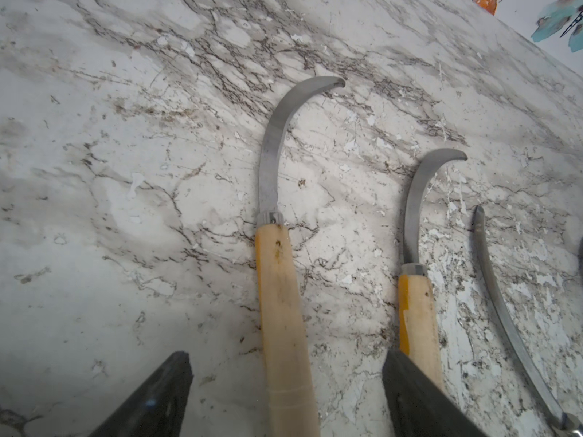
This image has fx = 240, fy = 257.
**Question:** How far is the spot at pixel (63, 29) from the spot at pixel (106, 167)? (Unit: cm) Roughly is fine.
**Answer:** 10

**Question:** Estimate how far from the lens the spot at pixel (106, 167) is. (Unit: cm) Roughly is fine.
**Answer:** 14

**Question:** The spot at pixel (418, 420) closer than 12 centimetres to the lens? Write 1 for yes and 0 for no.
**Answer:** 1

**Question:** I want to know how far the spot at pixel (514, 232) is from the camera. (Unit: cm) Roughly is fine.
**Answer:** 25

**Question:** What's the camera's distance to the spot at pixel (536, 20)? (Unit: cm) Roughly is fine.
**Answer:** 47

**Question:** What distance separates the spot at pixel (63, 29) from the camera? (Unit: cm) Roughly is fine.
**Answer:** 16

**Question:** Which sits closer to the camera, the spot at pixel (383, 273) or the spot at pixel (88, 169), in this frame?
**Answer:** spot at pixel (88, 169)

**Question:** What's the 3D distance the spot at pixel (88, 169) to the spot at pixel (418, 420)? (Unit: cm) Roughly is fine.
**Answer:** 18

